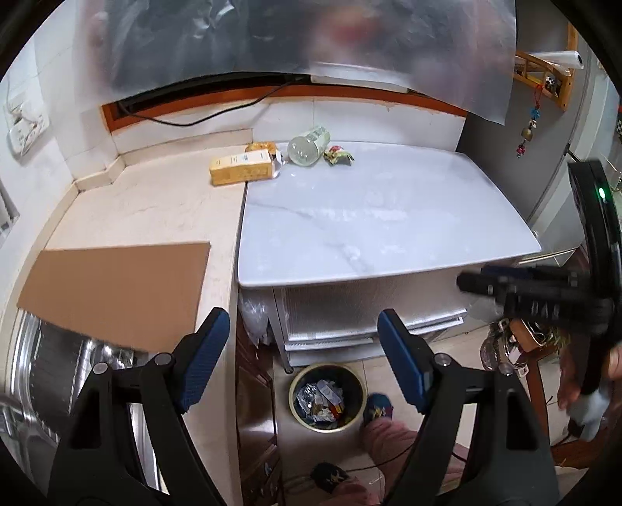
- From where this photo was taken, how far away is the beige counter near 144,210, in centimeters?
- Depth: 39.6 cm.
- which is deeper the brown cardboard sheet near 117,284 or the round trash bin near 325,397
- The round trash bin is the more distant one.
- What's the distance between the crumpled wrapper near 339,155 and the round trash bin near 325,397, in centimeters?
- About 81.8 cm.
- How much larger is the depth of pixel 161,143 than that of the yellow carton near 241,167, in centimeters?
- That's about 9.1 cm.
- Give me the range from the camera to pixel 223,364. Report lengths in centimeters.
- Pixel 223,364 sits about 22.9 cm away.
